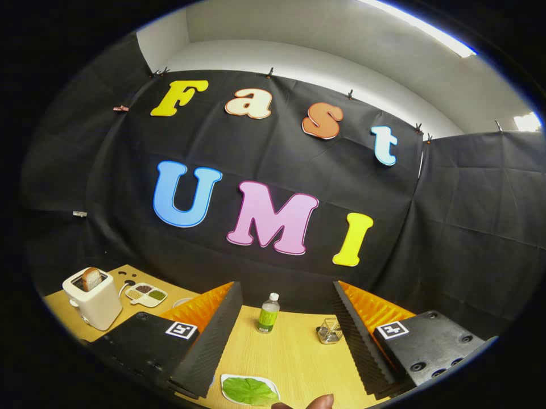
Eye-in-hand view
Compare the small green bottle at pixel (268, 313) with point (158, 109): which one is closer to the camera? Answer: The small green bottle at pixel (268, 313)
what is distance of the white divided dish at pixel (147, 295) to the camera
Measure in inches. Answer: 21 inches
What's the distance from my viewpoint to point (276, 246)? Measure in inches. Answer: 31 inches
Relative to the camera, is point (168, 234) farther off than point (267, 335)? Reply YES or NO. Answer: YES
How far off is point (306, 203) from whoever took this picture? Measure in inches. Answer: 31 inches
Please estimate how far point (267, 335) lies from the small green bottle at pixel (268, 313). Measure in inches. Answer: 5 inches
